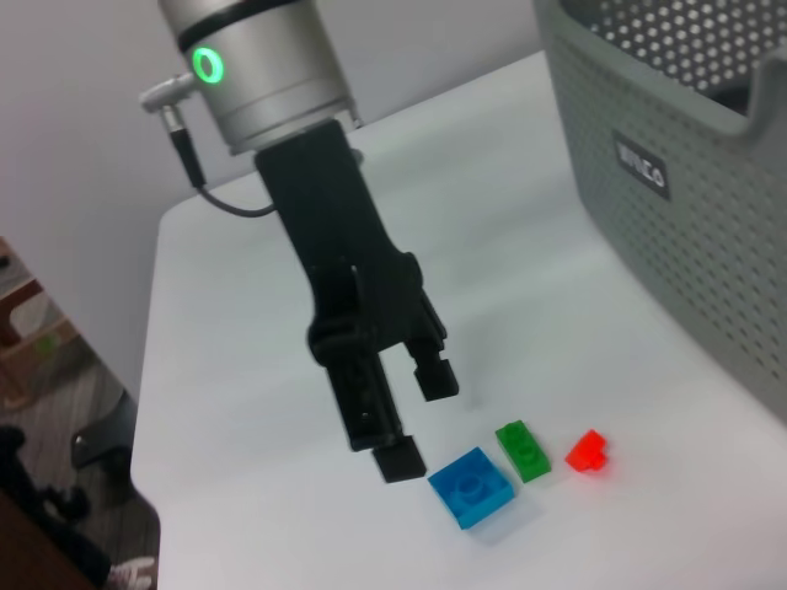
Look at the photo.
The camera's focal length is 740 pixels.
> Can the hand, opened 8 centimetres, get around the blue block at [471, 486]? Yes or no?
yes
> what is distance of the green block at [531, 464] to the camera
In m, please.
0.368
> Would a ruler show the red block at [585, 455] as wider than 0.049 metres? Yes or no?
no
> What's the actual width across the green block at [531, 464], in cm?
1.6
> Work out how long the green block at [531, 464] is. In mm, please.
31
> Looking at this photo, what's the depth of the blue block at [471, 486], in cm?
36.9
